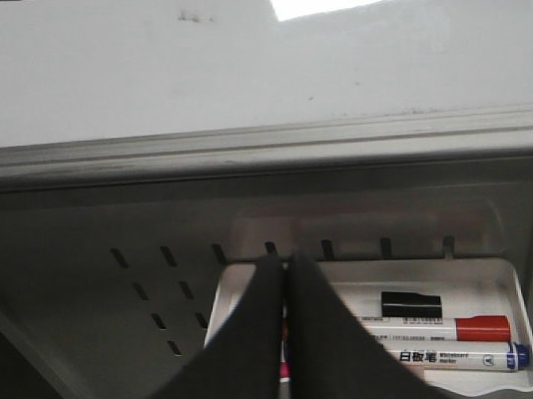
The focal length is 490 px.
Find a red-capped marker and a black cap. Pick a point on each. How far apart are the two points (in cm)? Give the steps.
Red-capped marker: at (463, 327), depth ≈ 30.4 cm
Black cap: at (410, 305), depth ≈ 32.1 cm
Offset across the image ≈ 2.9 cm
Depth offset = 32.1 − 30.4 = 1.7 cm
Straight-line distance = √(offset across the image² + depth offset²) = √(2.9² + 1.7²) = 3.4 cm
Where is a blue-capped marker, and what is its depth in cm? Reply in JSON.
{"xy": [463, 358], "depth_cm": 29.2}
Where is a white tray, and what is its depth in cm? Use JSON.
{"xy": [364, 270], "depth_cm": 34.4}
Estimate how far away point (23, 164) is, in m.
0.249
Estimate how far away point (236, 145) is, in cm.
23.0
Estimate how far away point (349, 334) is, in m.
0.079
